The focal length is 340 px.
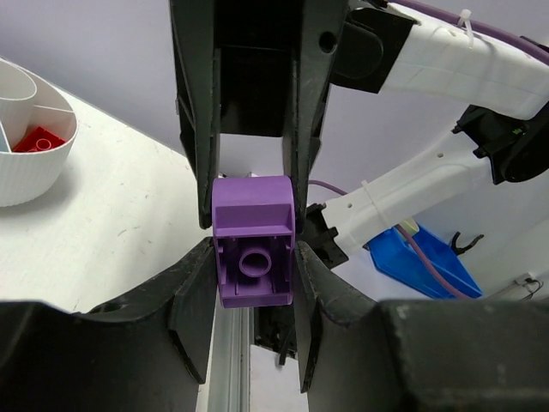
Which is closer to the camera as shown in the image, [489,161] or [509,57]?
[509,57]

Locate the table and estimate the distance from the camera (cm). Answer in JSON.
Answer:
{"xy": [128, 224], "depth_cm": 43.9}

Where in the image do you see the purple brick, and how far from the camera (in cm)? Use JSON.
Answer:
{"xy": [253, 232], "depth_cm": 13.1}

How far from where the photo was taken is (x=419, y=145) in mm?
712

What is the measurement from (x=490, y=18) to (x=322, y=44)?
59.4cm

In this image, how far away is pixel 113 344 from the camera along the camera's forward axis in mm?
49

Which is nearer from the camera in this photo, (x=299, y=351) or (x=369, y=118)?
(x=299, y=351)

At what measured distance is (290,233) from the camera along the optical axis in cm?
13.2

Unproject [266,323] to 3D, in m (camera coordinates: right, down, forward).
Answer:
(-0.002, 0.155, 0.458)

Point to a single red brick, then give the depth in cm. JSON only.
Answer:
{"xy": [39, 139], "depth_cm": 35.6}

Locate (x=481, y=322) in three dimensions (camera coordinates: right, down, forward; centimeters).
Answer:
(2.1, 1.1, 3.2)

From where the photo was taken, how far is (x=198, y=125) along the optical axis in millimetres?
137

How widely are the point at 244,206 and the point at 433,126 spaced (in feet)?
2.217

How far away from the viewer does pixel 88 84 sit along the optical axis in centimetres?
58.5

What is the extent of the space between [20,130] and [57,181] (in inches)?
3.91

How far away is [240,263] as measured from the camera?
136 millimetres

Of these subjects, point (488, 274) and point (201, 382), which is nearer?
point (201, 382)

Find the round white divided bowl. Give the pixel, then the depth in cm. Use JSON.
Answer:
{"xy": [33, 167], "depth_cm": 31.5}

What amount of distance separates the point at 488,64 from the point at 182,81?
266 millimetres

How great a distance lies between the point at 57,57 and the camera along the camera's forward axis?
55.5 cm

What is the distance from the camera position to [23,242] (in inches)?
13.38
